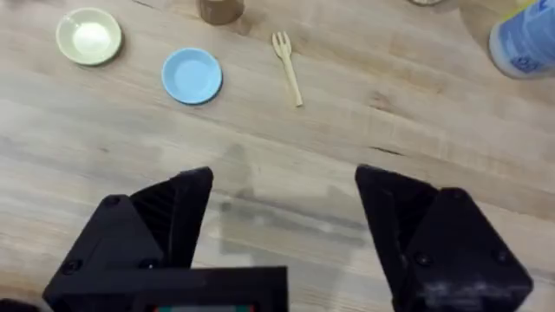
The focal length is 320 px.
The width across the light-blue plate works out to eight centimetres.
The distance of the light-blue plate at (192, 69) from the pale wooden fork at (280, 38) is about thirteen centimetres.
